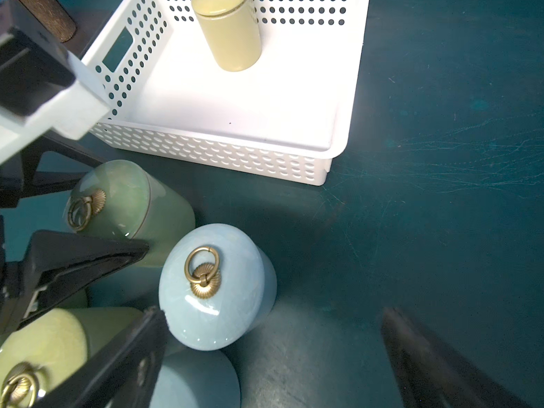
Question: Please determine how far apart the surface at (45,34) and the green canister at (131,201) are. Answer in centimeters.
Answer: 11.1

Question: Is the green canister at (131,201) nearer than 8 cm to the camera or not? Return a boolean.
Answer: False

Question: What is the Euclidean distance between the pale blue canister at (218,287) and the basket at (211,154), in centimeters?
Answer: 15.4

